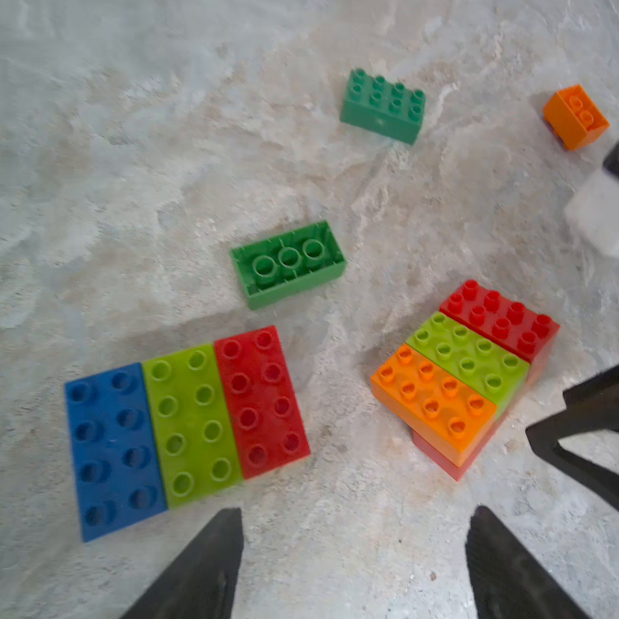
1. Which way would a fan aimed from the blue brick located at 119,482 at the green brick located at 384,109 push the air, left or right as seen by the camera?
right
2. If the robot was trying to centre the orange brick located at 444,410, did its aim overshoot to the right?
no
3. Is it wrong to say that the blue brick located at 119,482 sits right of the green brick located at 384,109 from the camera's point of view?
yes
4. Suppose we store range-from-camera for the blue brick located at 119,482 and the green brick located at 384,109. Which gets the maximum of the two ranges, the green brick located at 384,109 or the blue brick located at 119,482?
the green brick
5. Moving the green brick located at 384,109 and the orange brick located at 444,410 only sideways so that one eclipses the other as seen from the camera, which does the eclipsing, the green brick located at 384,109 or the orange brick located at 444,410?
the orange brick
